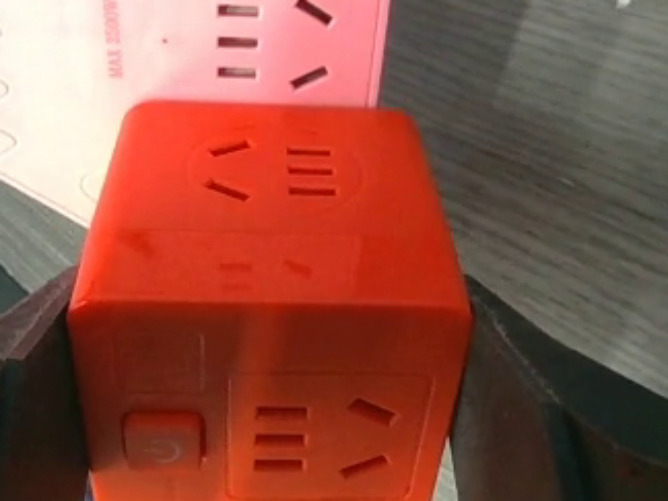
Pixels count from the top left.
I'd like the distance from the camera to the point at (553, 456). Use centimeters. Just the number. 8.6
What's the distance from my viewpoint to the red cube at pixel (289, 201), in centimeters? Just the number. 13.1
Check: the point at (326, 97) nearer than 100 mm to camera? No
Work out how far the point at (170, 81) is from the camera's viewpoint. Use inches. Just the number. 5.9
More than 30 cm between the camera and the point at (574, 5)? No
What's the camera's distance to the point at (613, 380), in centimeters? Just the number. 9.6
